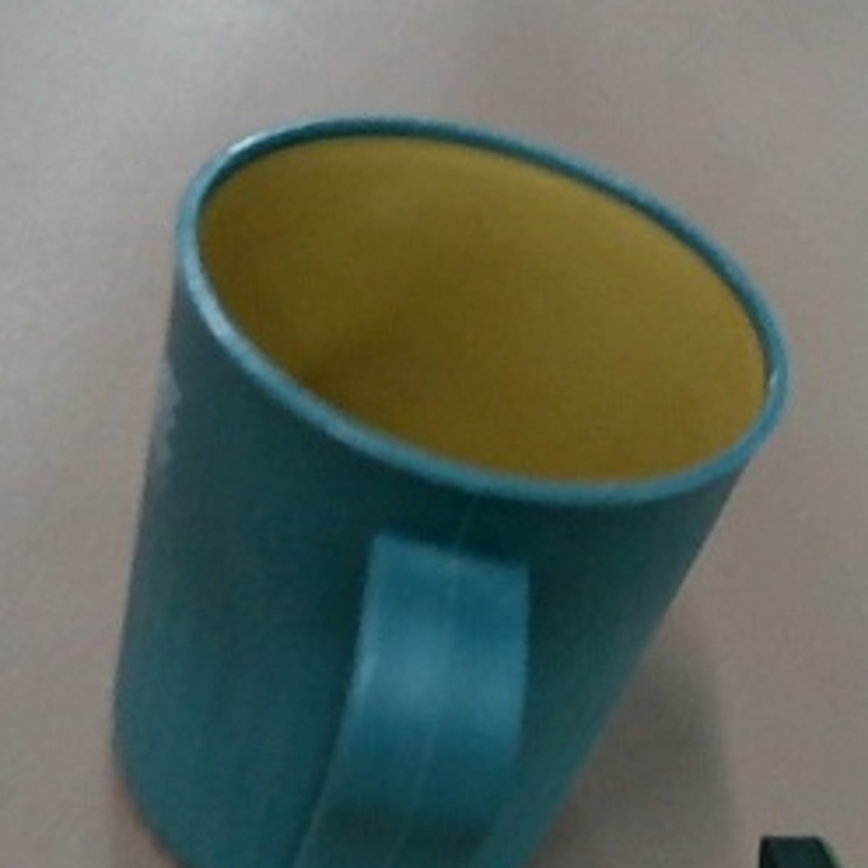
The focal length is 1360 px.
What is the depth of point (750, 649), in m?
0.266
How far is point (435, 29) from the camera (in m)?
0.475
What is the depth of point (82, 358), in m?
0.284
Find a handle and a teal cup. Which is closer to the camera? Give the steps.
Handle: at (418, 785), depth ≈ 13.2 cm
Teal cup: at (474, 393), depth ≈ 22.1 cm
Depths: 13.2 < 22.1
Answer: handle
